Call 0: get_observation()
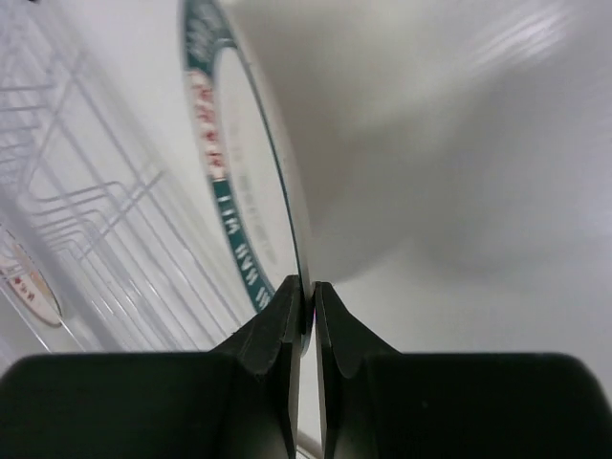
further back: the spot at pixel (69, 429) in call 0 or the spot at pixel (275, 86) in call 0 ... the spot at pixel (275, 86) in call 0
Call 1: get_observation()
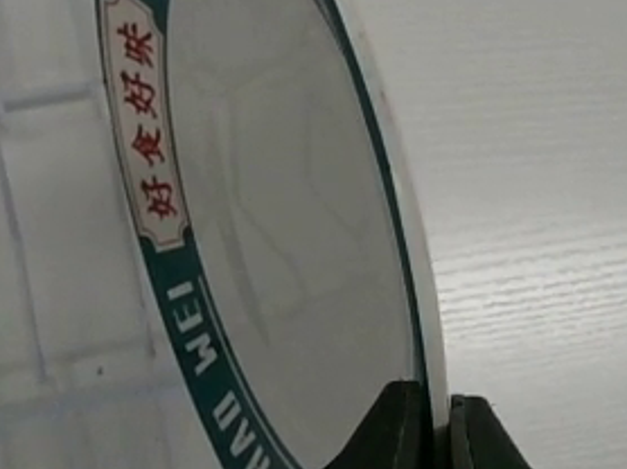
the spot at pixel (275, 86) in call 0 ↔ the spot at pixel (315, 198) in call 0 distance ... 6.9 cm
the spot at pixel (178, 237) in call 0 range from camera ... 33.6 cm
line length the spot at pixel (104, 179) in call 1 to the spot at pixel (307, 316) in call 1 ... 18.1 cm
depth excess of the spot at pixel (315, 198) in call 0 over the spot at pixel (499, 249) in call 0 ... 4.8 cm
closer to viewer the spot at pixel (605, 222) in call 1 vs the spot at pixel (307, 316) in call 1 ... the spot at pixel (307, 316) in call 1
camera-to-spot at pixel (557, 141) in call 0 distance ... 15.4 cm
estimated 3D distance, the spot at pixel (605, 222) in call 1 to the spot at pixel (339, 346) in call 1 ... 20.6 cm
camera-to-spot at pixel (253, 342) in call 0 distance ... 8.4 cm
